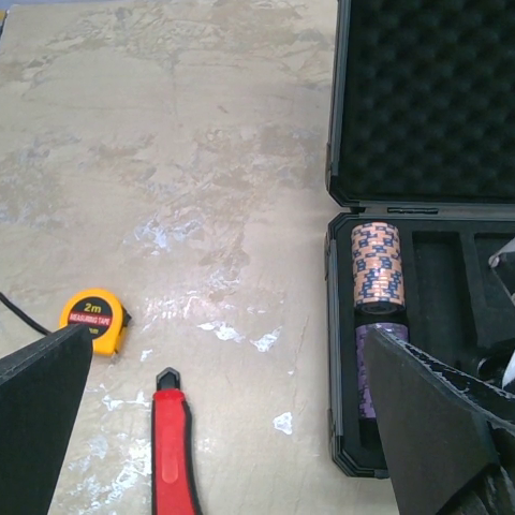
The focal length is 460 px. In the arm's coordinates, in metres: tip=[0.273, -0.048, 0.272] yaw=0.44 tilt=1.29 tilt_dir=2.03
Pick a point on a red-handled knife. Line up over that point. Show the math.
Red-handled knife: pixel (172, 440)
Spot straight below the gripper: (254, 426)
Error right in the picture: about -0.065 m
Error up in the picture: about -0.013 m
Picture right, in the arm's axes = (cos(yaw), sin(yaw)) = (cos(0.44), sin(0.44)) = (0.905, 0.426)
Picture up, in the arm's axes = (-sin(yaw), cos(yaw)) = (-0.426, 0.905)
Move = error right * picture right + error up * picture up = -0.065 * (0.905, 0.426) + (-0.013) * (-0.426, 0.905) = (-0.053, -0.039) m
New position = tip + move = (0.273, -0.048) + (-0.053, -0.039) = (0.220, -0.087) m
Length of the move = sqrt((-0.053)^2 + (-0.039)^2) = 0.066 m
Lined up before moving (within 0.02 m)? 0.066 >= 0.02, so no
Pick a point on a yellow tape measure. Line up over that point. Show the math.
Yellow tape measure: pixel (93, 310)
Spot straight below the gripper: (254, 426)
Error right in the picture: about -0.143 m
Error up in the picture: about 0.094 m
Picture right, in the arm's axes = (cos(yaw), sin(yaw)) = (cos(0.44), sin(0.44)) = (0.905, 0.426)
Picture up, in the arm's axes = (-sin(yaw), cos(yaw)) = (-0.426, 0.905)
Move = error right * picture right + error up * picture up = -0.143 * (0.905, 0.426) + 0.094 * (-0.426, 0.905) = (-0.169, 0.024) m
New position = tip + move = (0.273, -0.048) + (-0.169, 0.024) = (0.104, -0.024) m
Length of the move = sqrt((-0.169)^2 + 0.024^2) = 0.171 m
Lined up before moving (within 0.02 m)? 0.171 >= 0.02, so no
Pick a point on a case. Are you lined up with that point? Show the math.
Case: pixel (506, 101)
Spot straight below the gripper: (254, 426)
Error right in the picture: about 0.213 m
Error up in the picture: about 0.243 m
Picture right, in the arm's axes = (cos(yaw), sin(yaw)) = (cos(0.44), sin(0.44)) = (0.905, 0.426)
Picture up, in the arm's axes = (-sin(yaw), cos(yaw)) = (-0.426, 0.905)
Move = error right * picture right + error up * picture up = 0.213 * (0.905, 0.426) + 0.243 * (-0.426, 0.905) = (0.089, 0.311) m
New position = tip + move = (0.273, -0.048) + (0.089, 0.311) = (0.362, 0.263) m
Length of the move = sqrt(0.089^2 + 0.311^2) = 0.323 m
Lined up (within 0.02 m)? 0.323 >= 0.02, so no
